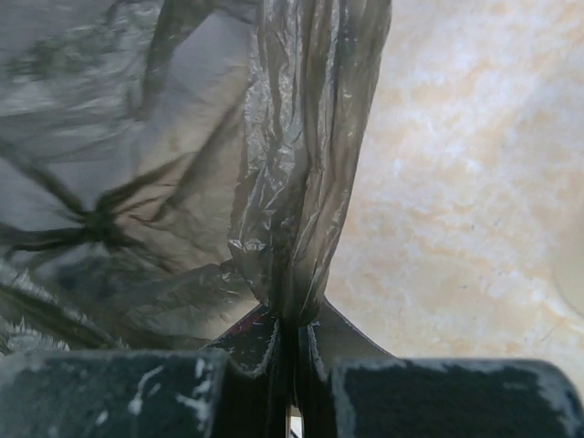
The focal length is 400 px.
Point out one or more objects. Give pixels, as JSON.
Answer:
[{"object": "film", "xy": [102, 182]}]

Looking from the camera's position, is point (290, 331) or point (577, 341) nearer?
point (290, 331)

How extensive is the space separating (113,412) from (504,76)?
0.572 m

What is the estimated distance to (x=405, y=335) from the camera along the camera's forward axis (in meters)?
0.408

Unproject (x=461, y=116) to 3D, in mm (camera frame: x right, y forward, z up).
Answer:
(213, 487, 129)

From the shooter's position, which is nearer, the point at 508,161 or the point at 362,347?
the point at 362,347

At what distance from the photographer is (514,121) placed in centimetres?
45.9

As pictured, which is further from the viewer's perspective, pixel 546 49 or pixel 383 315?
pixel 546 49

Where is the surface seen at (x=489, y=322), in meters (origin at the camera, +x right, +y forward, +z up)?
(0.197, 0.384, -0.103)

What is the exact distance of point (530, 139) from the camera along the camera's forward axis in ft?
1.454

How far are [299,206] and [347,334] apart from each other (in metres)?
0.030

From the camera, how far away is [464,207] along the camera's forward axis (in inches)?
17.31

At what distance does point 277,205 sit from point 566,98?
1.651 feet

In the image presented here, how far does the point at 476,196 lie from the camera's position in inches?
17.29

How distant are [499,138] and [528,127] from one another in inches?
1.36

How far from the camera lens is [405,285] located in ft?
1.405

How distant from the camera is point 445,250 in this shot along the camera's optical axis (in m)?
0.428

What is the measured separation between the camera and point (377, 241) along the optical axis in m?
0.460
